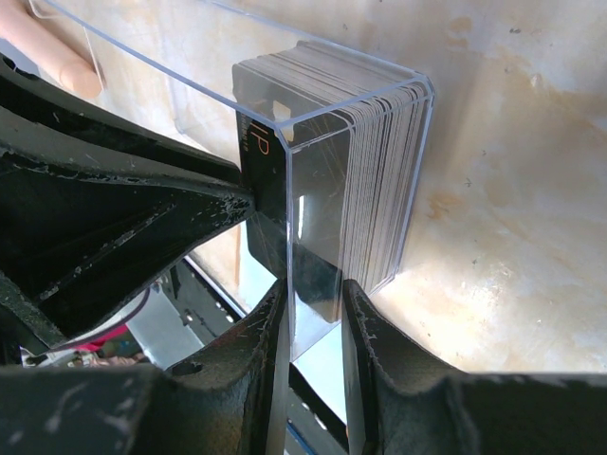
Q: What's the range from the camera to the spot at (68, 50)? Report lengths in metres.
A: Approximately 0.383 metres.
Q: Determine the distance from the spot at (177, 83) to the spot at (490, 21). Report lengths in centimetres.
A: Around 20.7 centimetres.
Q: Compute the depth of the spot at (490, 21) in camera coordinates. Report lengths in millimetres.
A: Around 107 millimetres.
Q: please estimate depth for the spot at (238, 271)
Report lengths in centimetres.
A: 32.4 centimetres.
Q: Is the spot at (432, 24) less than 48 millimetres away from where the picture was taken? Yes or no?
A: no
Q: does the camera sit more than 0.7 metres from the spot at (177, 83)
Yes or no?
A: no
